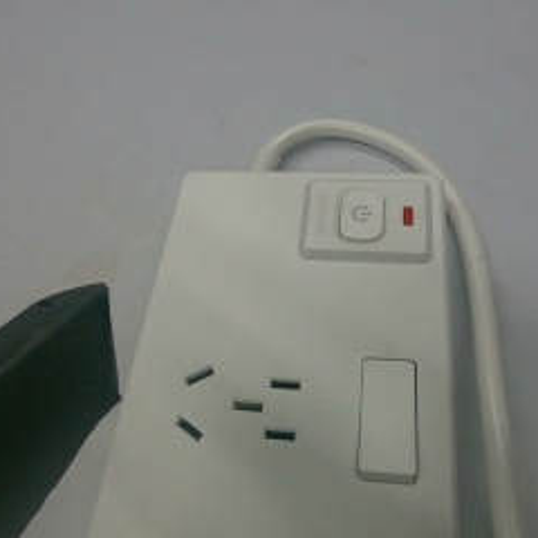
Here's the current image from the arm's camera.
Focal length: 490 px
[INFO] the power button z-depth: 5.7 in
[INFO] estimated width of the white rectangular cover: 0.5 in
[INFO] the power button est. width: 0.5 in
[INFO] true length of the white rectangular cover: 1.1 in
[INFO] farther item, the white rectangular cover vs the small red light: the small red light
